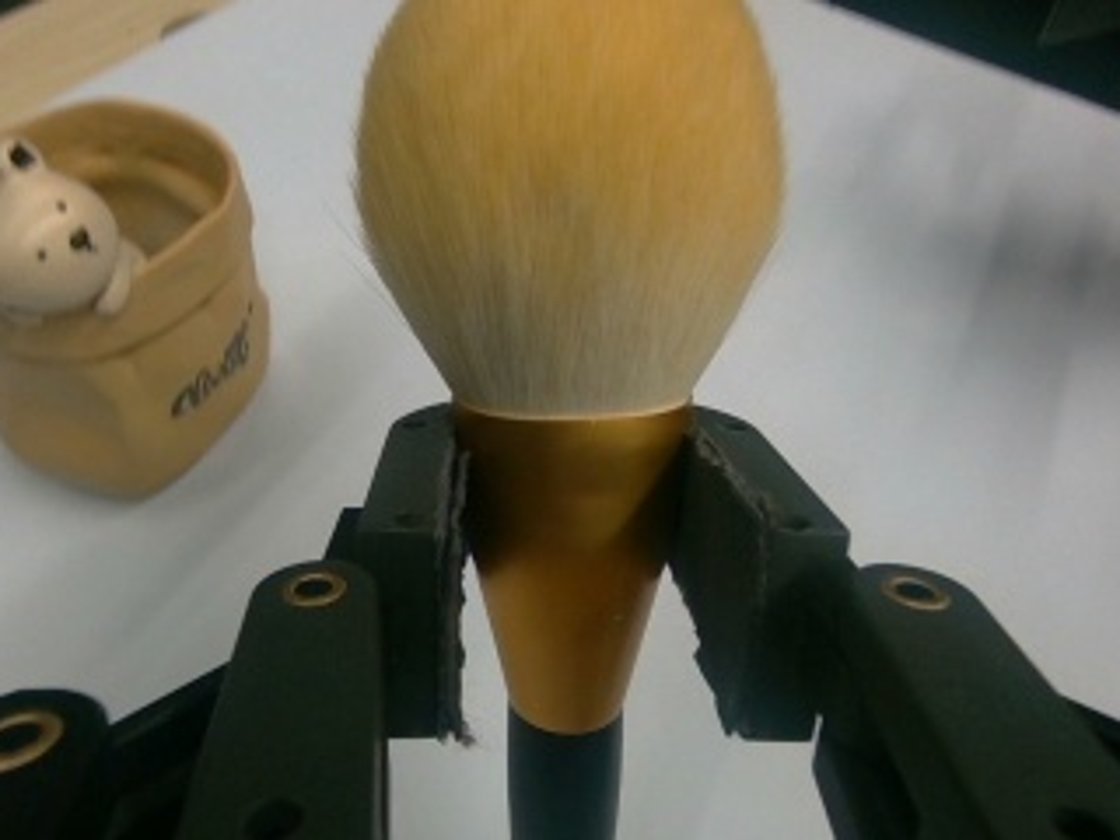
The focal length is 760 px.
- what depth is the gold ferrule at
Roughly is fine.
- The gold ferrule sits about 3 inches away.
